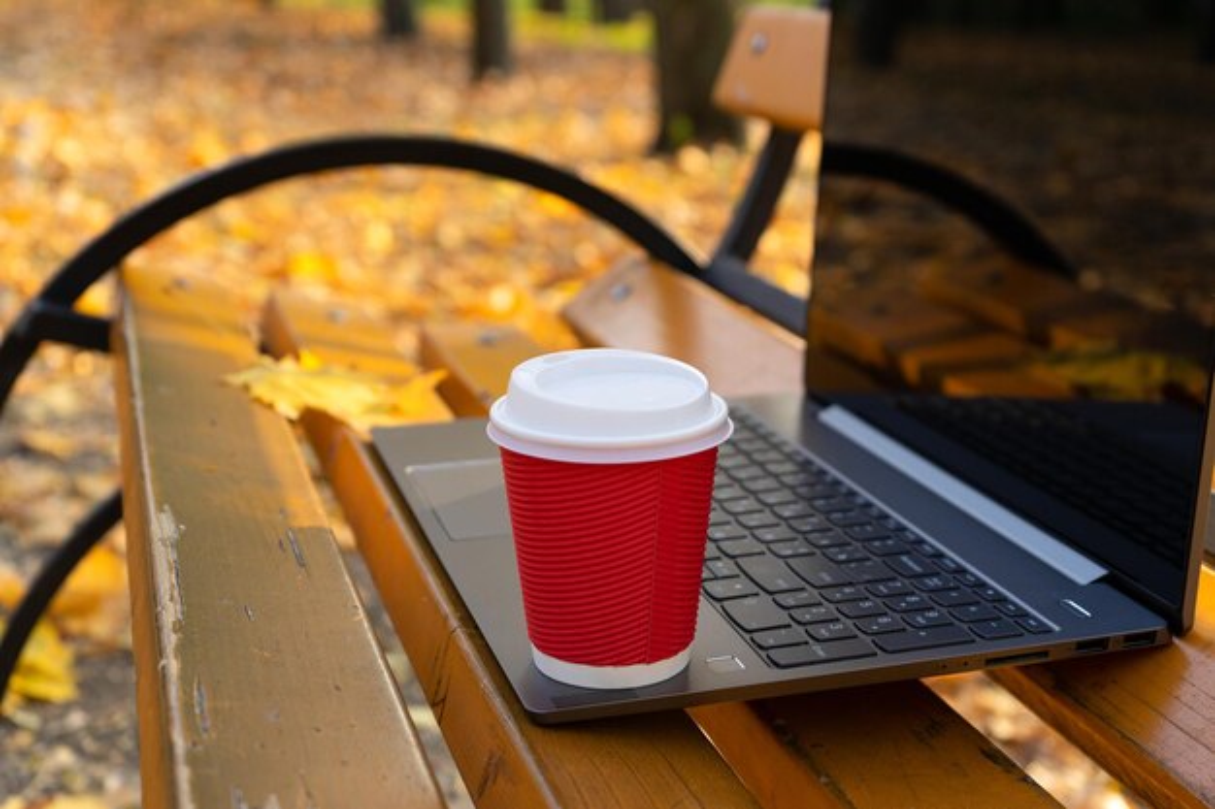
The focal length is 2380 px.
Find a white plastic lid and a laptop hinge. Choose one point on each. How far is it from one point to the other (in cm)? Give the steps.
White plastic lid: pixel (608, 408), depth ≈ 76.4 cm
Laptop hinge: pixel (963, 497), depth ≈ 102.9 cm
Gap across the image ≈ 15.8 cm
Depth gap = 102.9 - 76.4 = 26.5 cm
Straight-line distance = sqrt(gap across the image^2 + depth gap^2) = sqrt(15.8^2 + 26.5^2) = 30.9 cm
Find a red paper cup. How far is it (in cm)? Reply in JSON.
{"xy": [610, 509], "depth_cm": 77.9}
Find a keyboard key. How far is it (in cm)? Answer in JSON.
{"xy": [821, 652], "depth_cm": 85.1}
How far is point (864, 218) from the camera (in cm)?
120.4
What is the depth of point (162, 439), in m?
1.063
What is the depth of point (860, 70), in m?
1.187
